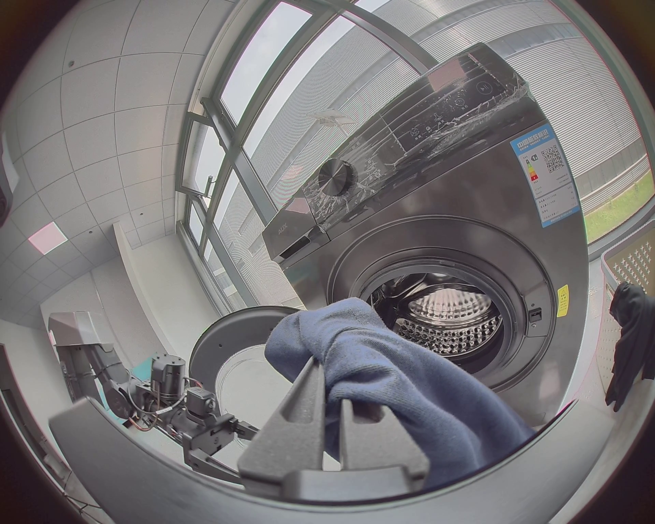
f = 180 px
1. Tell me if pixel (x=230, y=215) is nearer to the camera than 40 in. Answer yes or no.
No
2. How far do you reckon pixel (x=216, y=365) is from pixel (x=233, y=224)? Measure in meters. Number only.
2.116
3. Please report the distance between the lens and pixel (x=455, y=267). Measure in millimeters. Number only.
222
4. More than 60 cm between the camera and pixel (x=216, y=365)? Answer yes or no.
No
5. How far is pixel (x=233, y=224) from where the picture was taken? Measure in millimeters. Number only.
2082
